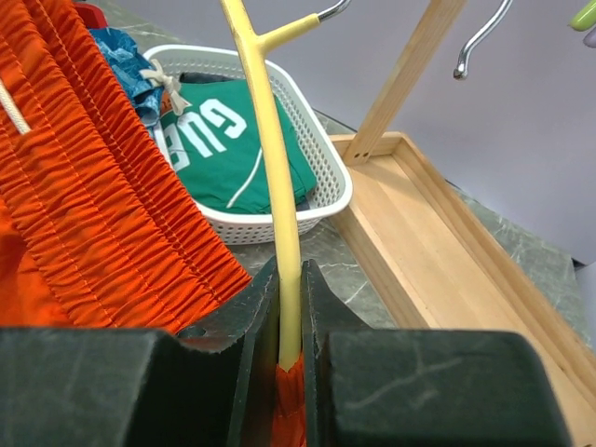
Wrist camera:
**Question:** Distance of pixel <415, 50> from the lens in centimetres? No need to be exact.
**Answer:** 50

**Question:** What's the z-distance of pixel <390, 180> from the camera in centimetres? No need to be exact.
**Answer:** 68

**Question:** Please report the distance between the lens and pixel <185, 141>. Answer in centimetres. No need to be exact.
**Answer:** 49

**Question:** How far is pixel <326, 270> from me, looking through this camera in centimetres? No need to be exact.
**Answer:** 50

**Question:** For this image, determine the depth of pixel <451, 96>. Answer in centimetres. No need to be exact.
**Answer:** 67

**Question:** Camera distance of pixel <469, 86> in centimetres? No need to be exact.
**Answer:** 65

